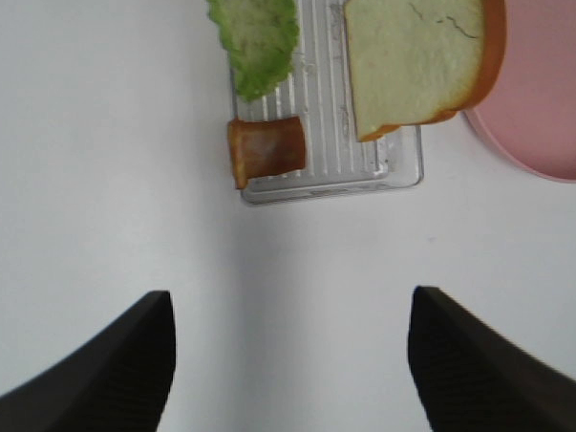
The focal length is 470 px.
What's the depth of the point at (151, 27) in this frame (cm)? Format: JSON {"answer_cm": 34.9}
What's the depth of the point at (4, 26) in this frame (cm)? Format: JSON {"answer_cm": 33.2}
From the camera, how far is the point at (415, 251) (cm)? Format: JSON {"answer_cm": 39.5}
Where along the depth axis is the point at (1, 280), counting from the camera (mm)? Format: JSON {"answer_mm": 342}
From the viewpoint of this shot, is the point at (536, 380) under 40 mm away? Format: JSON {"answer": false}
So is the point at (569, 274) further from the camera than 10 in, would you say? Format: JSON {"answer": true}
